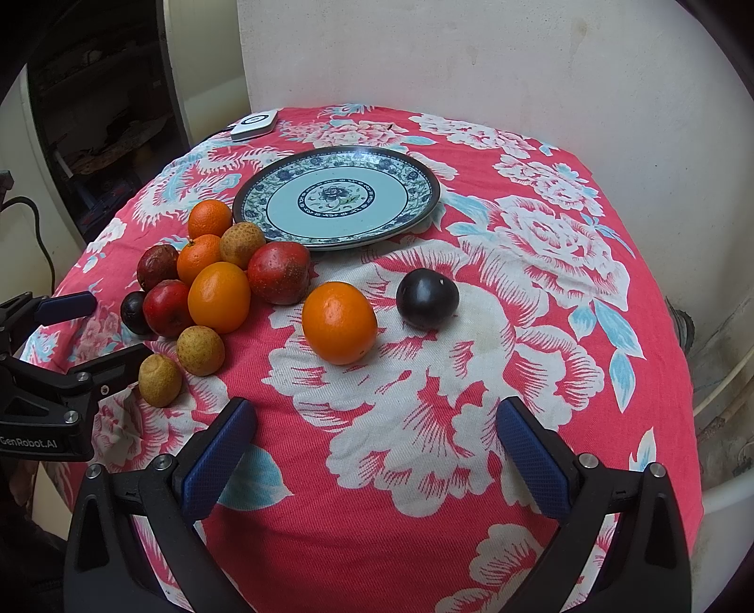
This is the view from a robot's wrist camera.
- Sweeping your eyes right to left across the picture, which one do you see second, the red fruit at (279,272) or the dark plum?
= the red fruit
- Turn the photo upside down with a half-turn. Is the dark plum then to the right or left of the oval orange fruit at (219,297)?
= left
- Held up as a printed transparency and seen from its reverse side, which side of the single orange at (340,323) would the oval orange fruit at (219,297) be on, right or left?
= right
